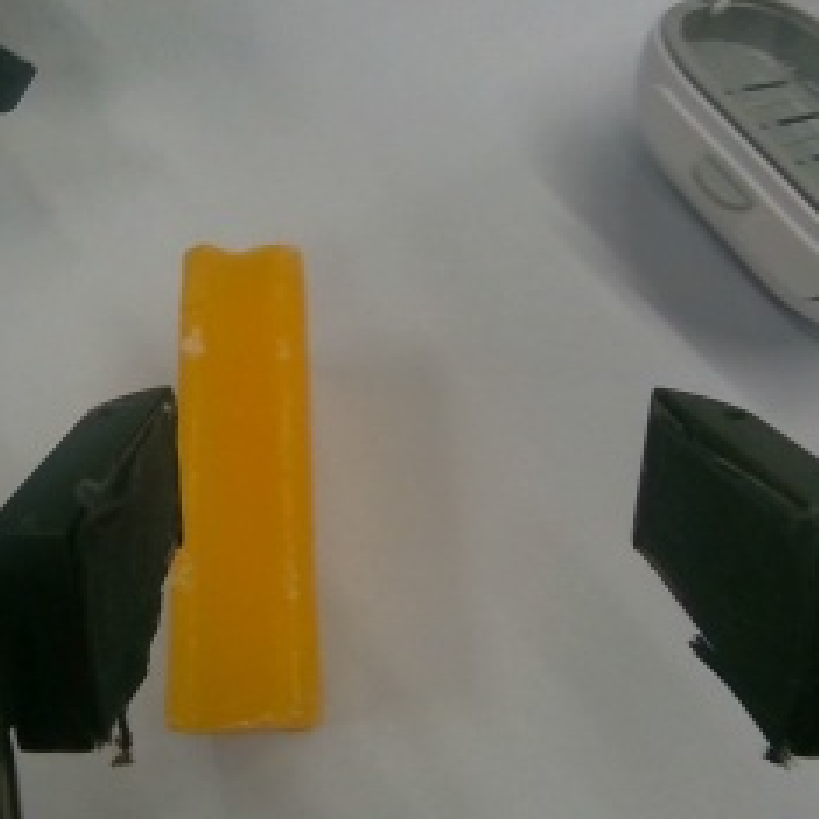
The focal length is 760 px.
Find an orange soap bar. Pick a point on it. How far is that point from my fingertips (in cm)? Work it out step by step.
Where the fingertips would meet: pixel (405, 442), depth ≈ 11.2 cm
Orange soap bar: pixel (246, 638), depth ≈ 14.3 cm
Ahead = object depth - fingertip depth = 14.3 - 11.2 = 3.1 cm
Right of the fingertips ≈ -2.7 cm
Down from the fingertips ≈ 3.9 cm
Distance = √(ahead² + right² + down²) = √(3.1² + (-2.7)² + 3.9²) = 5.7 cm
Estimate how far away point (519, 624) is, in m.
0.210
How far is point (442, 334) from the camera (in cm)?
24.7
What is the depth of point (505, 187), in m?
0.271
